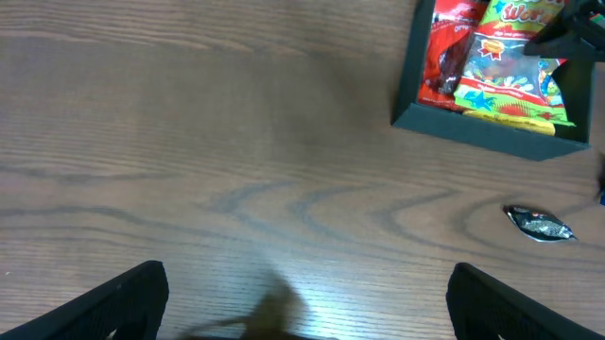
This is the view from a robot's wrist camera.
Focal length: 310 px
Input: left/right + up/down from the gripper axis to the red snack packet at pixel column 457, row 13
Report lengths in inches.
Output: Move the gripper 7.6 inches right and 3.2 inches up.
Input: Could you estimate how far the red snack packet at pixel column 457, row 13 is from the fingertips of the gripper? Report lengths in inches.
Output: 16.5 inches away.
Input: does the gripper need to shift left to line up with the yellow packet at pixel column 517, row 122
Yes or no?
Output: No.
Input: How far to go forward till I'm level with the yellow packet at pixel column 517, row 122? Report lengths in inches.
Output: 10.8 inches or so.
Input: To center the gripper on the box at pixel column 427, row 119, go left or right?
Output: From what I can see, right.
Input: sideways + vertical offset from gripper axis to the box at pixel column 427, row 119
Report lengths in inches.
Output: The sideways and vertical offset from the gripper's axis to the box at pixel column 427, row 119 is 5.7 inches right and 1.3 inches down.
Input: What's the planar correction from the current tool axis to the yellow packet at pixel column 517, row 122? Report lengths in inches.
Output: In the gripper frame, pointing the fingers straight at the yellow packet at pixel column 517, row 122 calls for a shift of 9.8 inches right and 1.3 inches down.
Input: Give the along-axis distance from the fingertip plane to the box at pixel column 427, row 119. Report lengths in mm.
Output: Close to 280 millimetres.
